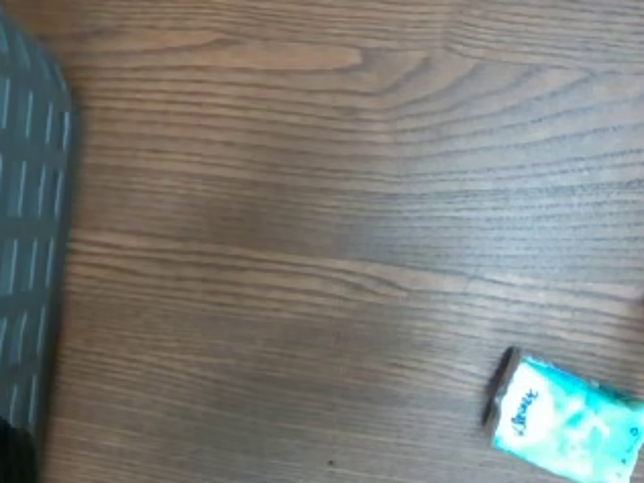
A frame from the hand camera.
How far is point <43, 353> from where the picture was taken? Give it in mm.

383

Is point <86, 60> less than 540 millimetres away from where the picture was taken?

Yes.

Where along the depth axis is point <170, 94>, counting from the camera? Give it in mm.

393

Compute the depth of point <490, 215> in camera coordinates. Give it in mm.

375

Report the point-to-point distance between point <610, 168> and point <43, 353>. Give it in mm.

339

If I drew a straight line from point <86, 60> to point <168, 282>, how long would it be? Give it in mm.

143

